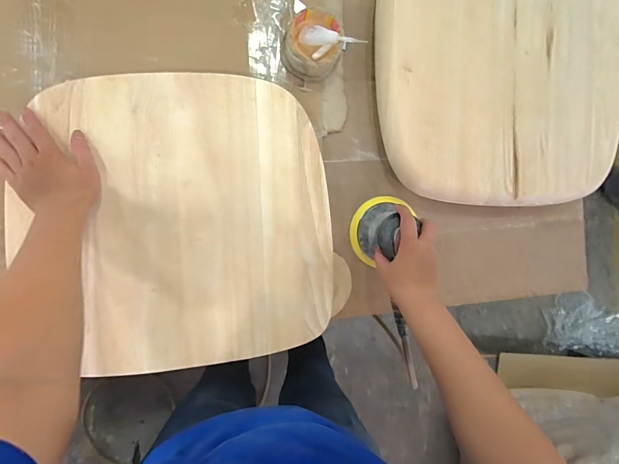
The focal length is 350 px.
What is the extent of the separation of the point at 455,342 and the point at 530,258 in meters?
0.31

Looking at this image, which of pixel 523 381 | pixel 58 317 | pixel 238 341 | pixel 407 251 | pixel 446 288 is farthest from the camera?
pixel 523 381

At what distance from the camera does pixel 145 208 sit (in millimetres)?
493

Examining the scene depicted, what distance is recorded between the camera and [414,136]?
0.52 meters

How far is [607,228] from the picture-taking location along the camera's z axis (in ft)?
4.47

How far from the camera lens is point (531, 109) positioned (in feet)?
1.78

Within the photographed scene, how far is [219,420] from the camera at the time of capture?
0.47 metres

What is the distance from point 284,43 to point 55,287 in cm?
43.9

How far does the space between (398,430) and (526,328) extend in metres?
0.62

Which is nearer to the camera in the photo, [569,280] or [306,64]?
[306,64]

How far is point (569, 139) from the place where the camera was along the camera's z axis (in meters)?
0.54

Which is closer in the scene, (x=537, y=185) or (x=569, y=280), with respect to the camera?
(x=537, y=185)

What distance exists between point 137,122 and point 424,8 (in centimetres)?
45.9

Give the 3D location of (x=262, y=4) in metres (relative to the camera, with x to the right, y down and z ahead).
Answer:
(-0.072, -0.355, 0.526)

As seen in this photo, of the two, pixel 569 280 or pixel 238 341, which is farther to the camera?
pixel 569 280

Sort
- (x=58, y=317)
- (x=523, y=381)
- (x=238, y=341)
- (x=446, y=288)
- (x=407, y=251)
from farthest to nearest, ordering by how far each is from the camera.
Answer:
(x=523, y=381) → (x=446, y=288) → (x=238, y=341) → (x=407, y=251) → (x=58, y=317)

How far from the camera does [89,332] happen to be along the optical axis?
49.1 centimetres

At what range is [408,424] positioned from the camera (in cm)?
133.1

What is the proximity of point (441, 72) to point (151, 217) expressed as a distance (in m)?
0.48

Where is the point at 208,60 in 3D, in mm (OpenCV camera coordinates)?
(-154, -264, 526)

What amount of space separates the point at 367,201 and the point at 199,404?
17.64 inches

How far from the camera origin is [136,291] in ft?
1.64

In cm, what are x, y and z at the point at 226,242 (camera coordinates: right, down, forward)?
(-12.1, 1.5, 51.7)
